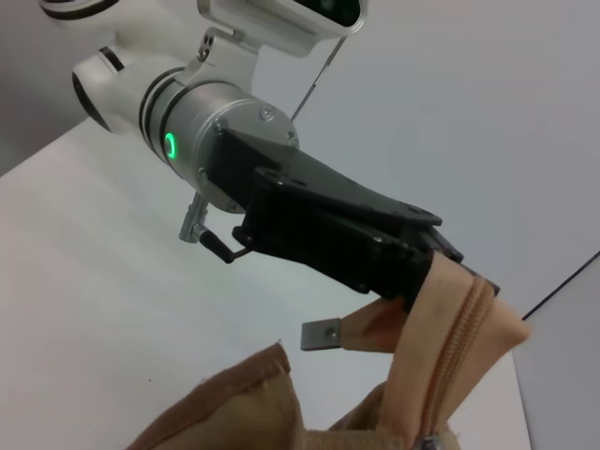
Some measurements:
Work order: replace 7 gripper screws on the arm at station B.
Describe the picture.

A white and silver robot arm with a black gripper holds a piece of tan and brown fabric above a pale surface.

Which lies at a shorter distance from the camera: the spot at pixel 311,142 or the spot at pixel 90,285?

spot at pixel 90,285

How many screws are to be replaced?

7 screws

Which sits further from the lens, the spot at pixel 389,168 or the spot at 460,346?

spot at pixel 389,168

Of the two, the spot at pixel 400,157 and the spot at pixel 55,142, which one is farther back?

spot at pixel 400,157

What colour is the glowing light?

The glowing light is green.

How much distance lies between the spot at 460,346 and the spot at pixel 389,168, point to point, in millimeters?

540

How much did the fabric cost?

Can't tell from the photo.

